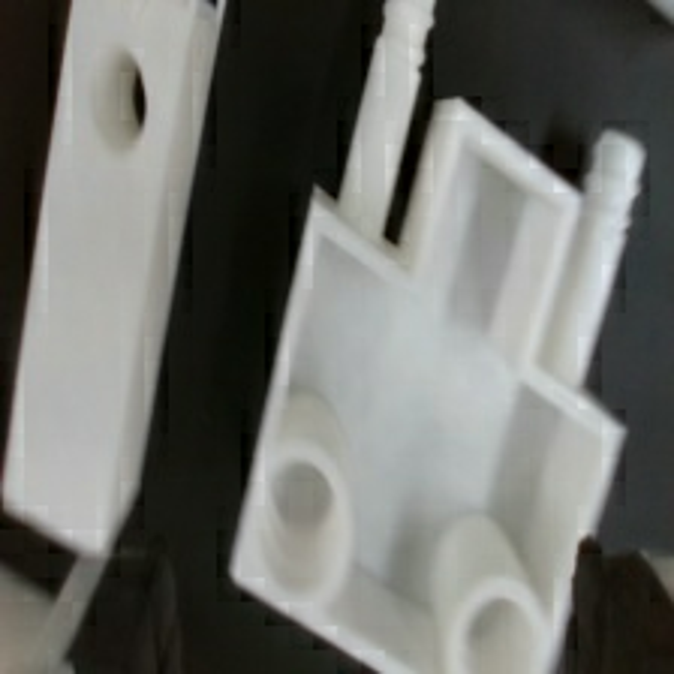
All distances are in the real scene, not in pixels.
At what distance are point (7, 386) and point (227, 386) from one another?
76 millimetres

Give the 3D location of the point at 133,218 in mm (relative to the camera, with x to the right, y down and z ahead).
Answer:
(-58, -18, 134)

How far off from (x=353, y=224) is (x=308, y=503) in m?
0.06

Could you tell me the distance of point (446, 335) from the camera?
0.550ft

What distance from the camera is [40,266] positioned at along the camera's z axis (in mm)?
134

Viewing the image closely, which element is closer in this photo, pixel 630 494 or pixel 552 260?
pixel 552 260

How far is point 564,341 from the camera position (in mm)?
153

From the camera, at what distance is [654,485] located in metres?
0.18

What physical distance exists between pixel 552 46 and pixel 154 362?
145 millimetres

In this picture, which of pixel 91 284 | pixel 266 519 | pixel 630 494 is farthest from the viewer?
pixel 630 494

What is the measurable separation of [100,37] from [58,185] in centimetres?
2.6

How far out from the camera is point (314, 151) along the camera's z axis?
0.520 feet

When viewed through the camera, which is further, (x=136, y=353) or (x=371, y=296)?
(x=371, y=296)

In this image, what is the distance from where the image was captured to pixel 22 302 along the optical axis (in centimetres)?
16.2

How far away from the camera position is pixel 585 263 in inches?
5.92

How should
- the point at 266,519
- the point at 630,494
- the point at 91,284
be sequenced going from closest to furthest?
the point at 91,284, the point at 266,519, the point at 630,494

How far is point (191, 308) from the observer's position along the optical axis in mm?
165

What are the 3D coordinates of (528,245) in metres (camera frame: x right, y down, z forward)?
(0.060, -0.016, 0.154)

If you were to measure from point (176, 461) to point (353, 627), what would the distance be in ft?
0.23

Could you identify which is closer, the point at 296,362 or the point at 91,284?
the point at 91,284

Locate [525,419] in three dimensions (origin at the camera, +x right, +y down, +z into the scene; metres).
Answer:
(0.066, 0.018, 0.172)

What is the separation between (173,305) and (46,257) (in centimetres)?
4.0

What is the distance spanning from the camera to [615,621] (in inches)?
2.86
